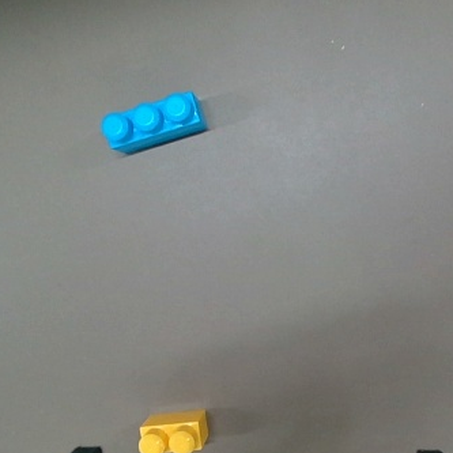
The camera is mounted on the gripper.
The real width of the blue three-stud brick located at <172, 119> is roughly 0.05 meters.
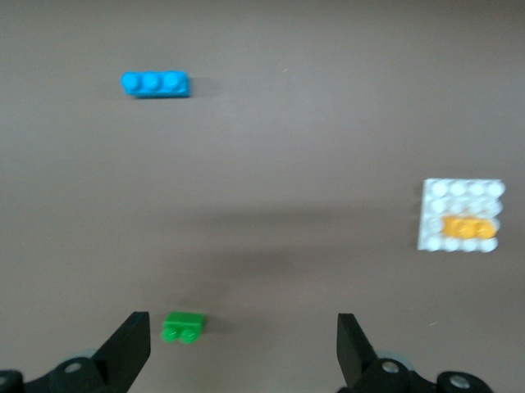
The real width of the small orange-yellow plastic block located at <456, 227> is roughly 0.04 meters.
